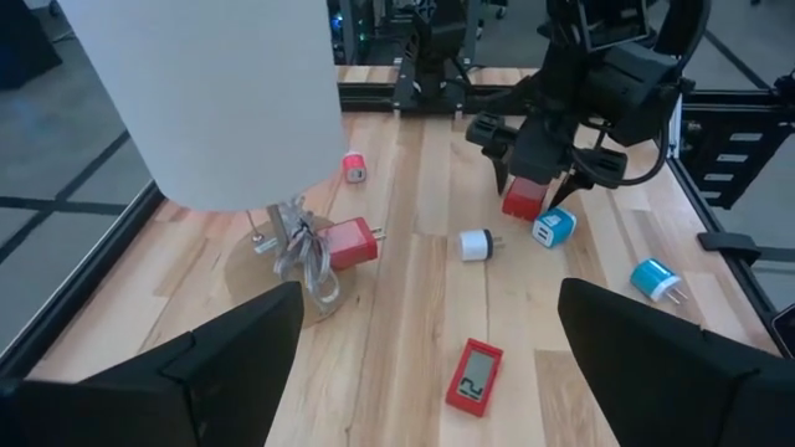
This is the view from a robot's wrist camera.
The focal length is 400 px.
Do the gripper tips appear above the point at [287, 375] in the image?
Yes.
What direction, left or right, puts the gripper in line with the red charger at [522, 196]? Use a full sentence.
In this image, the red charger at [522, 196] sits on the gripper's right.
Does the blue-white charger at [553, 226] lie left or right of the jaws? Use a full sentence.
The blue-white charger at [553, 226] is positioned to the gripper's right.
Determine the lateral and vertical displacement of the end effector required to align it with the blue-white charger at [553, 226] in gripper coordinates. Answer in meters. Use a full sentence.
The alignment correction needed for the blue-white charger at [553, 226] in the tool frame is 0.168 m to the right and 0.104 m down.
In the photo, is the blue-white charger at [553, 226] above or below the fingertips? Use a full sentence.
The blue-white charger at [553, 226] appears above the fingertips in the photo.
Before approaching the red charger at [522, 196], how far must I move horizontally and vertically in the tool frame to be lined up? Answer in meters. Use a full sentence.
The alignment correction needed for the red charger at [522, 196] in the end effector's frame is 0.145 m to the right and 0.083 m down.
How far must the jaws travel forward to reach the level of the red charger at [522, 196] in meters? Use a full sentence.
Projected onto the approach axis, the distance from the fingertips to the red charger at [522, 196] comes to 0.402 m.
